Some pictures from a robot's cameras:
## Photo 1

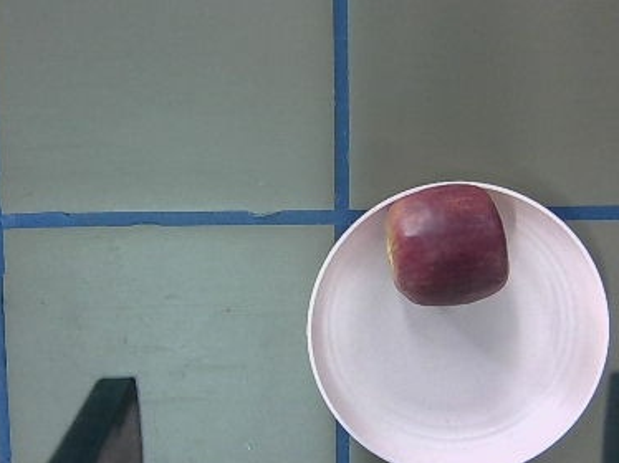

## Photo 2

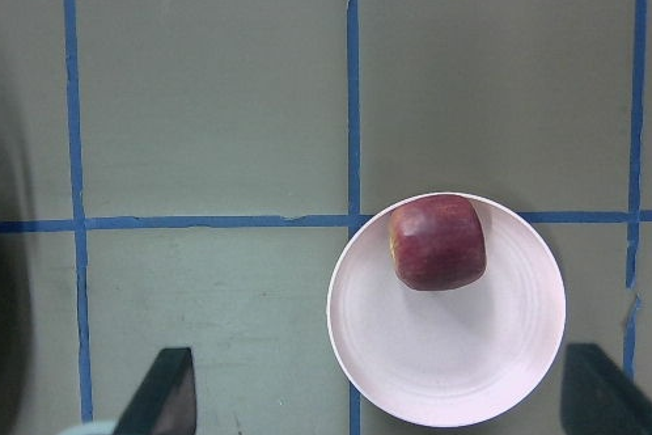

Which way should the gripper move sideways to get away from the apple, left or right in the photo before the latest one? left
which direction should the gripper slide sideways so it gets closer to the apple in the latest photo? right
